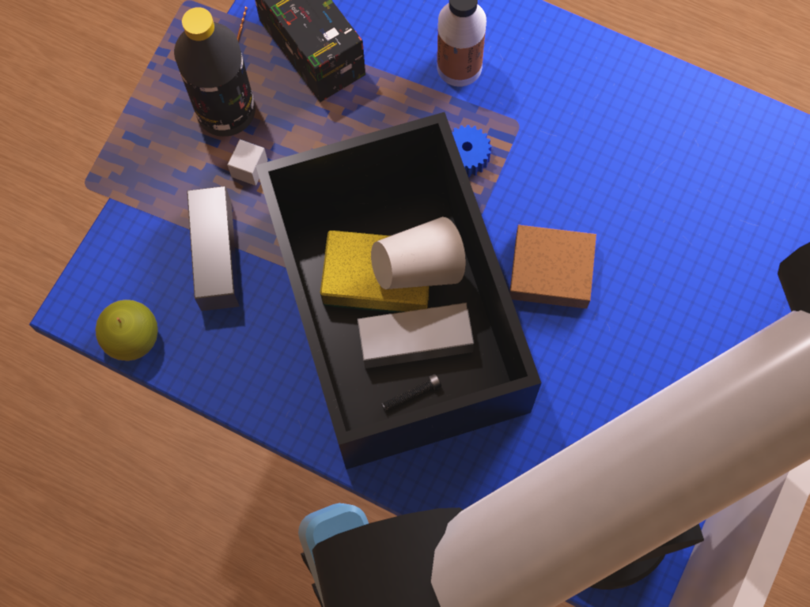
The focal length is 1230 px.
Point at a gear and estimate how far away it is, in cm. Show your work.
Location: (473, 148)
Edges: (467, 124), (483, 169)
Apparent size = √((483 − 467)² + (169 − 124)²) = 48 px
True size ≈ 5.4 cm
Depth = focal length × true size / apparent size = 1230 × 5.4 / 48 = 138.4 cm
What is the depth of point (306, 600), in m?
2.061
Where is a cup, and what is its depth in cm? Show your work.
Location: (420, 256)
Edges: (375, 274), (463, 245)
Apparent size = √((463 − 375)² + (274 − 245)²) = 93 px
True size ≈ 9.3 cm
Depth = focal length × true size / apparent size = 1230 × 9.3 / 93 = 123.0 cm
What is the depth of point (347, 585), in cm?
71.2
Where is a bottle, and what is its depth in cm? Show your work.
Location: (214, 74)
Edges: (183, 81), (242, 61)
Apparent size = √((242 − 183)² + (81 − 61)²) = 62 px
True size ≈ 6.5 cm
Depth = focal length × true size / apparent size = 1230 × 6.5 / 62 = 129.0 cm
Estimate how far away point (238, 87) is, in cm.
130.6
